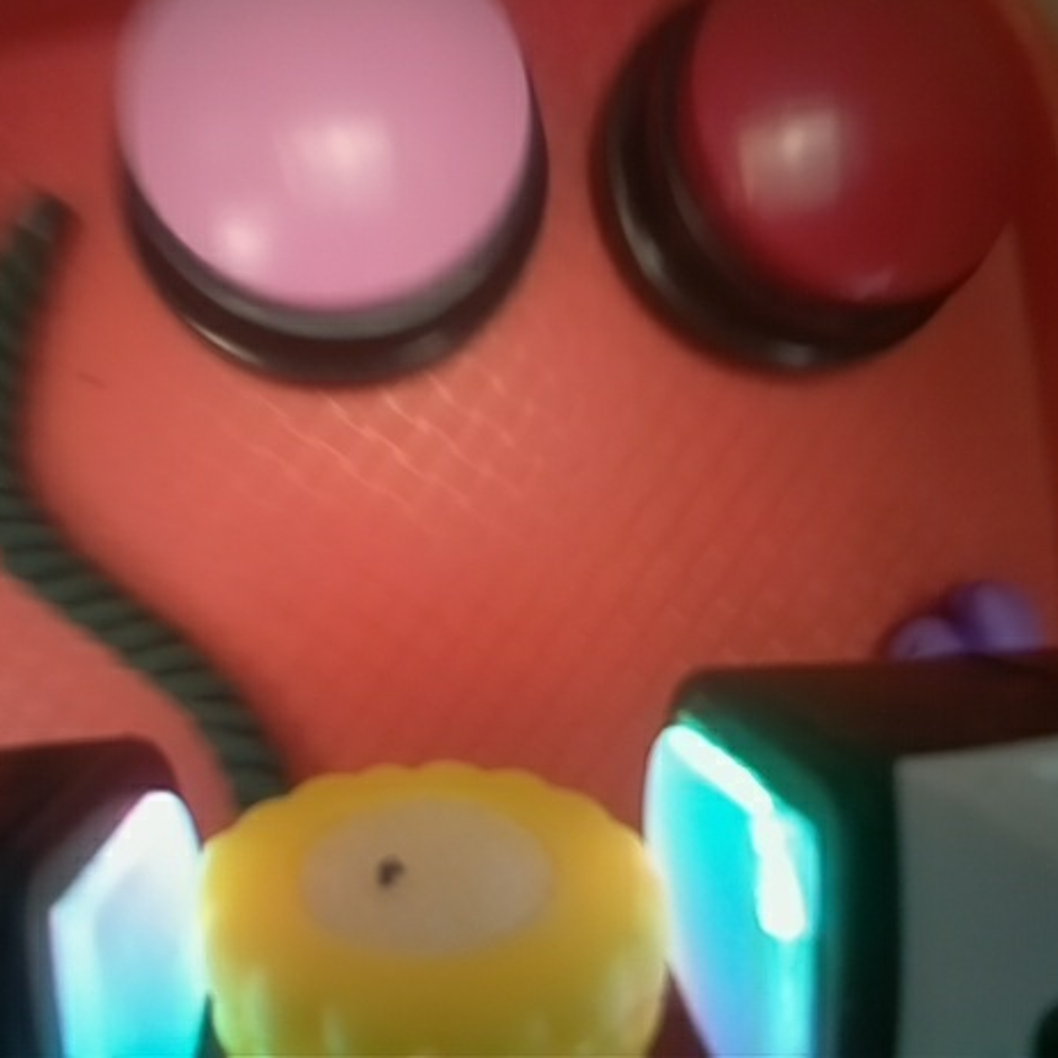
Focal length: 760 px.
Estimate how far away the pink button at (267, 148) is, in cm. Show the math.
Real size ≈ 7.1 cm
Edge pixels: (120, 148), (534, 148)
Size in the image = 534 - 120 = 414 px
Depth = focal length × real size / size in the image = 760 × 7.1 / 414 = 13.0 cm
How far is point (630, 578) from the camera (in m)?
0.16
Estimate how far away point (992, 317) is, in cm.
16.8
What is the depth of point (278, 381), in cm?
15.4
